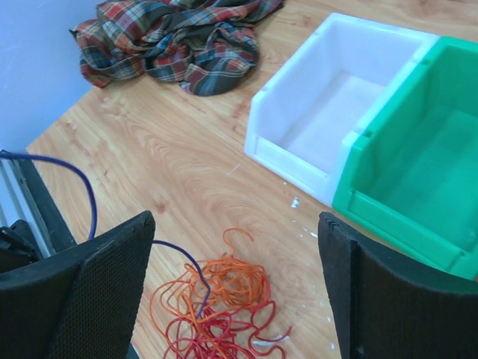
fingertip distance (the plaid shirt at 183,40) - 42.0 centimeters
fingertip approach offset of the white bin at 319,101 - 25.2 centimeters
